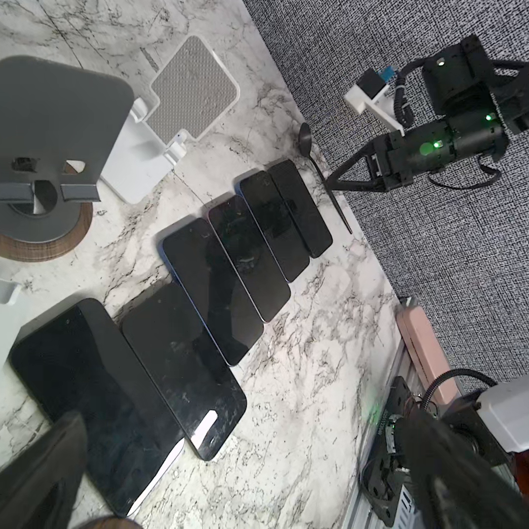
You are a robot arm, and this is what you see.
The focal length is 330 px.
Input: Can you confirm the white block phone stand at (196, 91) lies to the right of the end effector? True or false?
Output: False.
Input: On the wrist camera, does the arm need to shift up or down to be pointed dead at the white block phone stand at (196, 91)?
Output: Up.
